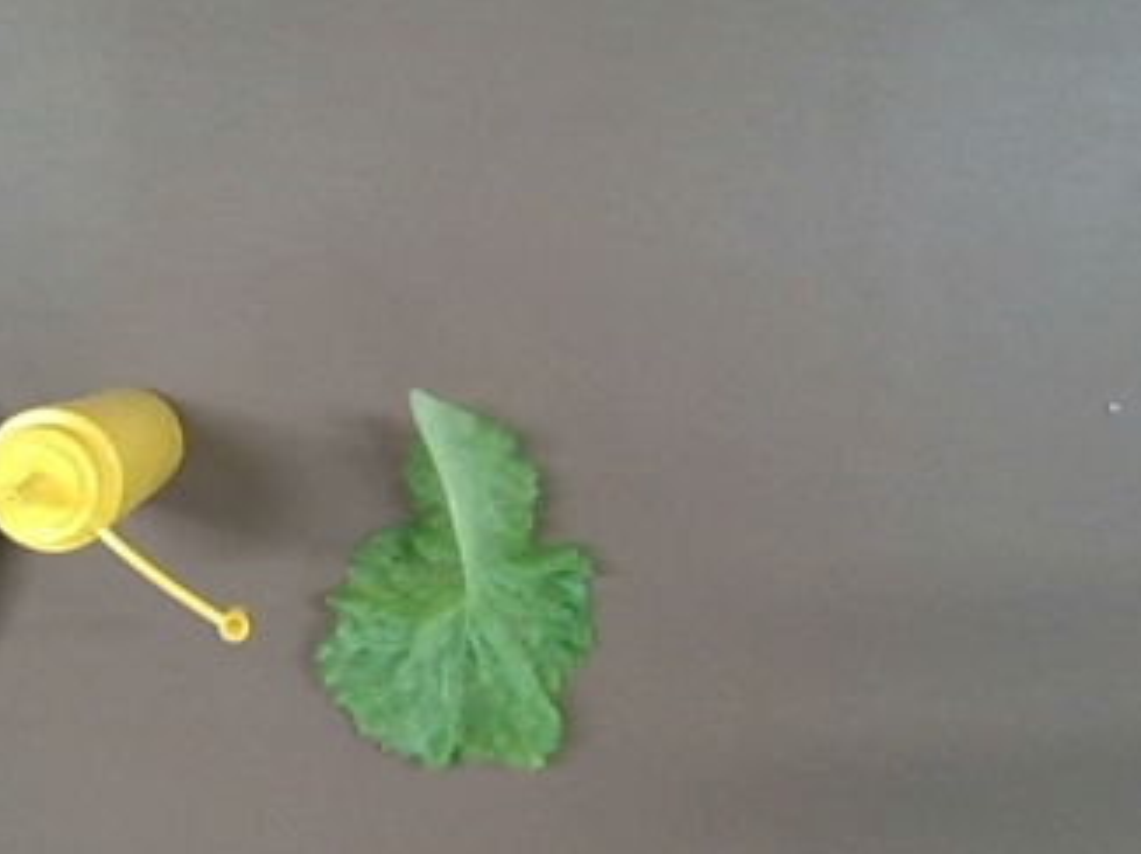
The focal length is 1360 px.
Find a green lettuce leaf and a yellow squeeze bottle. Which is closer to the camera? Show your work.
Green lettuce leaf: at (463, 617), depth ≈ 57.2 cm
Yellow squeeze bottle: at (75, 467), depth ≈ 42.9 cm
Comparison: 42.9 < 57.2
Closer: yellow squeeze bottle
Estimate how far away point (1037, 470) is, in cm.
57.4
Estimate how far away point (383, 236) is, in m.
0.56
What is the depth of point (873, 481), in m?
0.58
